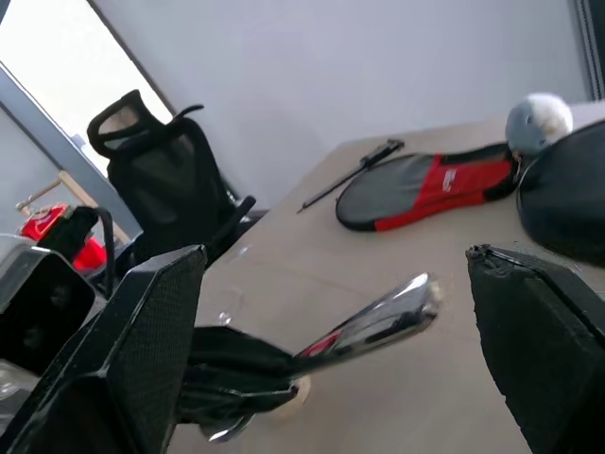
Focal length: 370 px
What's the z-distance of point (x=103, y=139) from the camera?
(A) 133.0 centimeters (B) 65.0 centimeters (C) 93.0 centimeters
A
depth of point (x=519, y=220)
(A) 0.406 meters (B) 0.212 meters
A
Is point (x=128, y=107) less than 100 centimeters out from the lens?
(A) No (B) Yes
A
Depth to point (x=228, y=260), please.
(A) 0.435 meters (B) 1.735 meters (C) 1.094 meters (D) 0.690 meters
D
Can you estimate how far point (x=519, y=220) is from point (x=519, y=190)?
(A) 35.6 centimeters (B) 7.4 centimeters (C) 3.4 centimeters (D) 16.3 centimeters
C
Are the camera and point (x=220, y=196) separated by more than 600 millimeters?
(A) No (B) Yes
B
